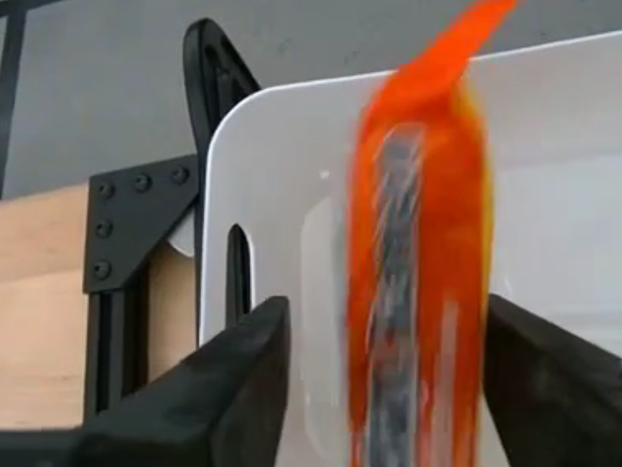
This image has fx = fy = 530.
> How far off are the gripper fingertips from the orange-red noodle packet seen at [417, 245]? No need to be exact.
Distance is 2 cm.
